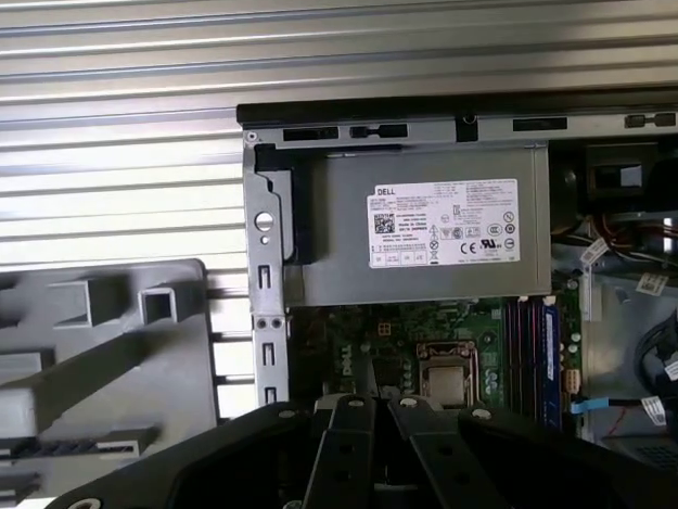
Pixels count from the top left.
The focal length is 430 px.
The picture puts the white label at (x=443, y=223) at a depth of 221 mm.
The picture puts the surface at (x=165, y=283) at a depth of 373 mm.
The picture puts the surface at (x=574, y=352) at a depth of 362 mm.
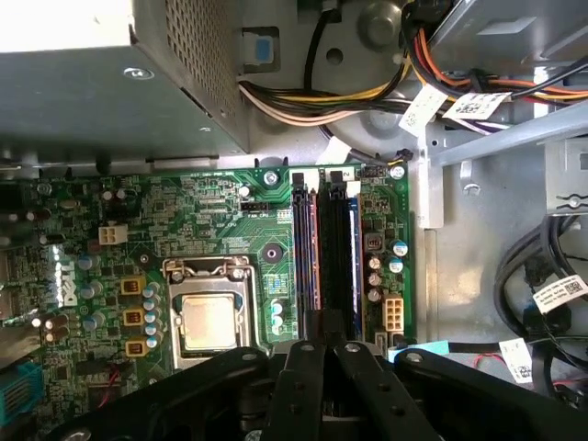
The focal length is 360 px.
The picture puts the power supply box at (x=92, y=83) at a depth of 84 mm.
The picture puts the surface at (x=567, y=241) at a depth of 224 mm.
The picture puts the surface at (x=435, y=269) at a depth of 227 mm.
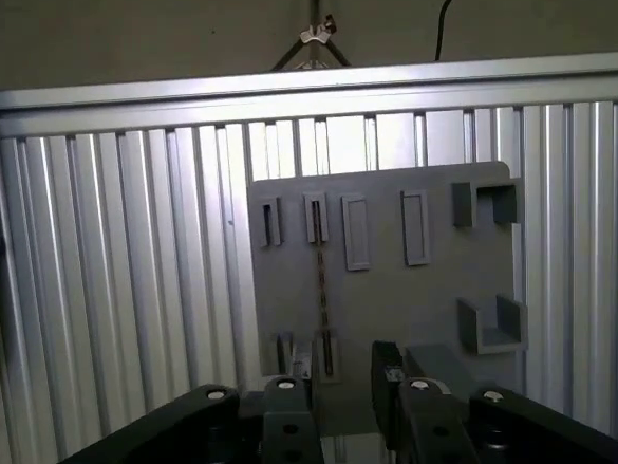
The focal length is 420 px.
The picture puts the table at (x=129, y=302) at a depth of 340 mm.
The picture puts the surface at (x=244, y=98) at a depth of 332 mm.
The picture puts the surface at (x=1, y=425) at a depth of 348 mm.
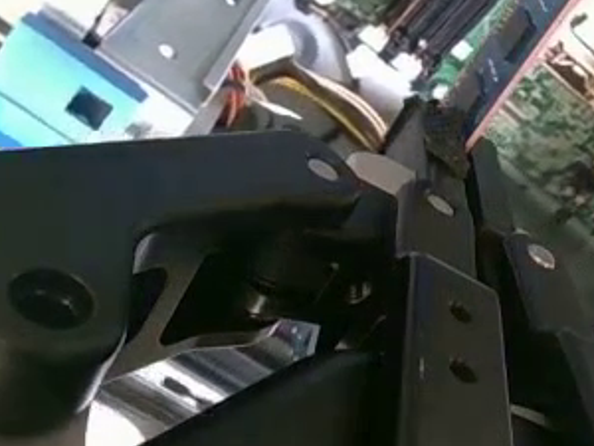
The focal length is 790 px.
The picture puts the surface at (x=482, y=375) at a depth of 81 mm.
The picture puts the surface at (x=20, y=427) at a depth of 71 mm.
The picture puts the surface at (x=157, y=98) at a depth of 239 mm.
